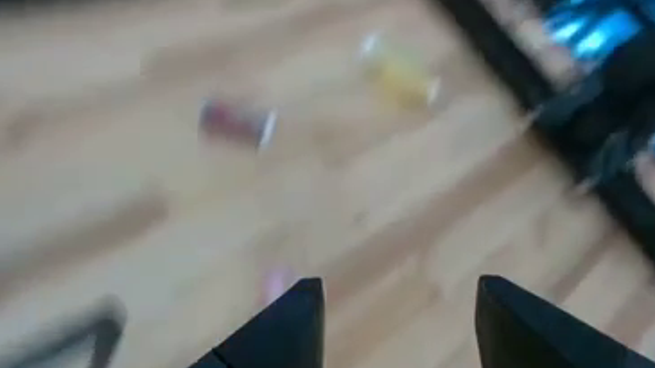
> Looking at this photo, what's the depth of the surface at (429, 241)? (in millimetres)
562 mm
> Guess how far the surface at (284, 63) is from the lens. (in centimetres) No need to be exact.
60 cm
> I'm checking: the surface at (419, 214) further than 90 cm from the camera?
no
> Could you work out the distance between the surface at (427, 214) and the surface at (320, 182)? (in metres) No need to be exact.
0.12 m
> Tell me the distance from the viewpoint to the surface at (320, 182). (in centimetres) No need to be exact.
54 cm
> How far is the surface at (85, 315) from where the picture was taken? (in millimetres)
397 mm
